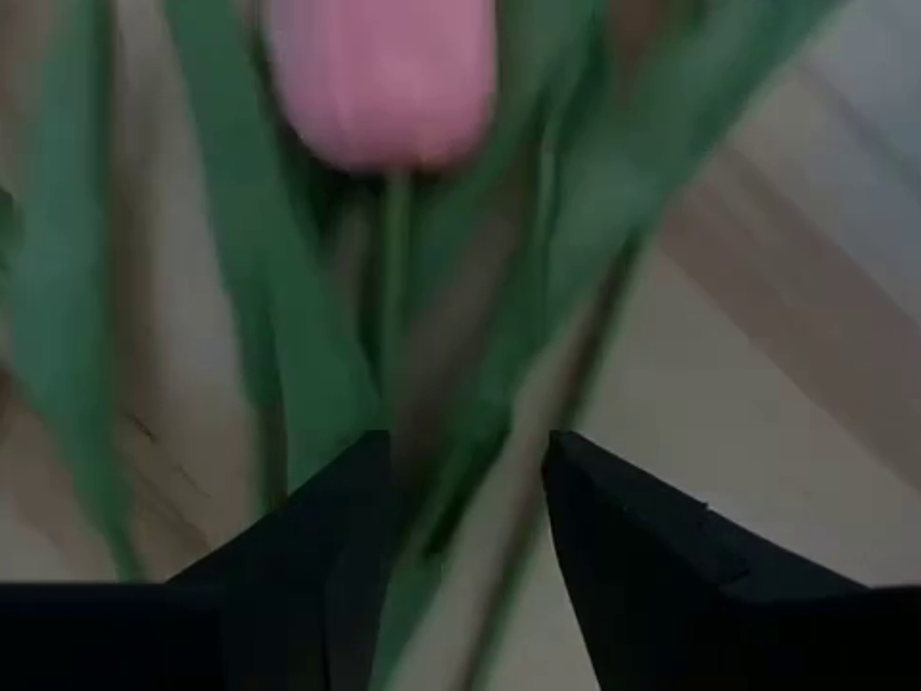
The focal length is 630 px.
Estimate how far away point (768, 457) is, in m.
0.131
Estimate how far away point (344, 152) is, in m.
0.103
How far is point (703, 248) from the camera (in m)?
0.131
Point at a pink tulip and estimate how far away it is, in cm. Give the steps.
Position in the image: (378, 81)
Edges: (277, 85), (495, 85)
Size in the image = 495 − 277 = 218 px
Physical size ≈ 3.6 cm
Depth = focal length × physical size ÷ size in the image = 630 × 3.6 ÷ 218 = 10.4 cm
